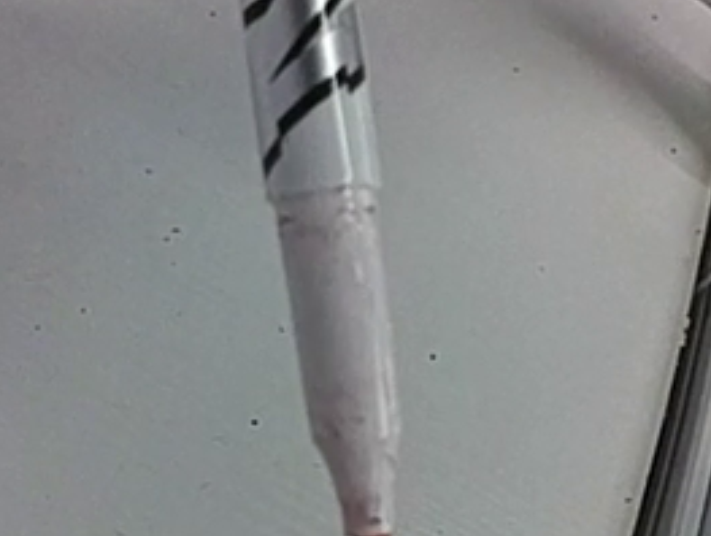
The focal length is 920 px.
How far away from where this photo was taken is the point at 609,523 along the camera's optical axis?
314 mm

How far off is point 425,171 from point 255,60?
308 mm

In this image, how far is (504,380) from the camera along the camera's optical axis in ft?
1.094

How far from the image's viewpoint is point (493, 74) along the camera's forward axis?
43.6 cm

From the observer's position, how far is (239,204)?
1.090ft

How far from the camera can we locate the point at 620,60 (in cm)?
49.2

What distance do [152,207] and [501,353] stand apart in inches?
5.44

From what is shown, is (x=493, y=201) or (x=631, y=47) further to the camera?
(x=631, y=47)

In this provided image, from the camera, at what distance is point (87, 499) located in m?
0.251

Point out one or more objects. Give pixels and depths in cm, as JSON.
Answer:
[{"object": "marker", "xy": [298, 28], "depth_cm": 7.3}]

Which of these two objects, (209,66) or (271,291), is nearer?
(271,291)

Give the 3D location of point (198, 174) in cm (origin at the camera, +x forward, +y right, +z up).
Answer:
(33.3, -5.7, 3.4)

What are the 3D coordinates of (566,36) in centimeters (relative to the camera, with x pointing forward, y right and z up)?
(48.3, 11.4, 12.7)

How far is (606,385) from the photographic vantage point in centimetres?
35.1

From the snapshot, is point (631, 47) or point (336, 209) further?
point (631, 47)

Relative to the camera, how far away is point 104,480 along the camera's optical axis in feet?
0.840

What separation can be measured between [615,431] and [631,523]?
38mm

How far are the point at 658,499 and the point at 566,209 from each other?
136 mm
